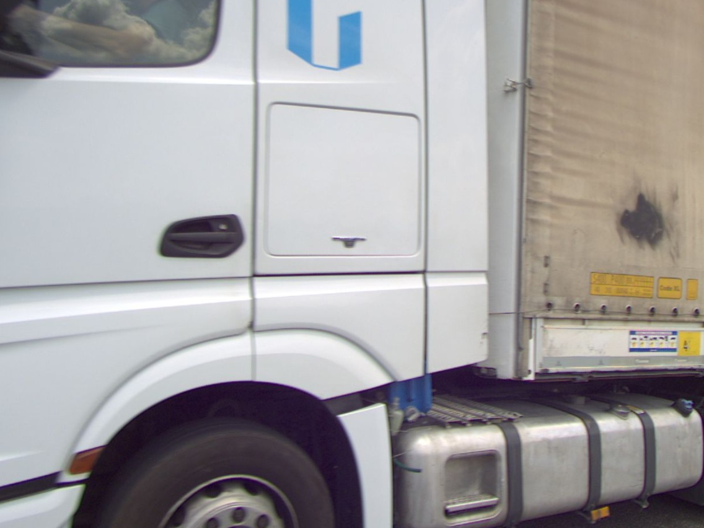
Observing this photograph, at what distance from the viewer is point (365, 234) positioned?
2607 mm

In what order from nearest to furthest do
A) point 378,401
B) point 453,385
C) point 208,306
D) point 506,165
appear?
1. point 208,306
2. point 378,401
3. point 453,385
4. point 506,165

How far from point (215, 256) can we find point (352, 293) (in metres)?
0.57

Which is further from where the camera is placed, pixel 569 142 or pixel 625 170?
pixel 625 170

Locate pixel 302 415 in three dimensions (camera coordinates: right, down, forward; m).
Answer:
(-0.20, 0.59, 2.44)

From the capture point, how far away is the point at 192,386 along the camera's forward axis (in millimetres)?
2271

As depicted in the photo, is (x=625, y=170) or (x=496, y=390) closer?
(x=496, y=390)

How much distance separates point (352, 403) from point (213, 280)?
75 cm

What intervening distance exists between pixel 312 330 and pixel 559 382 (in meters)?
1.37

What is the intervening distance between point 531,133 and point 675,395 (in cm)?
211

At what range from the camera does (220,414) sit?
91.1 inches

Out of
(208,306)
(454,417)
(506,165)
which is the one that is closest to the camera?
(208,306)

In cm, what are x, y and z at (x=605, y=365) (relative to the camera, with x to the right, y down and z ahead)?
(143, 55, 335)

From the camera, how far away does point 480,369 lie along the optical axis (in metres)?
2.86

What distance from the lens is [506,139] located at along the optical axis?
2.97 m

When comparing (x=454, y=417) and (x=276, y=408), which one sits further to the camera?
(x=454, y=417)

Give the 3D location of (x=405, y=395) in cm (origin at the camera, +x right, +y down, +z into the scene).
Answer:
(24, 56, 265)

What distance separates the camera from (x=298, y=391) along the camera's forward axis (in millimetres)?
2426

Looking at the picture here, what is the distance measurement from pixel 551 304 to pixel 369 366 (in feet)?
3.66

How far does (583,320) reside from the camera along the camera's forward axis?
3.14 metres

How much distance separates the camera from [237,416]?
2335 mm

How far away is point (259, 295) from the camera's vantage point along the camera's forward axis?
244cm

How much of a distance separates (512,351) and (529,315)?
0.21 meters
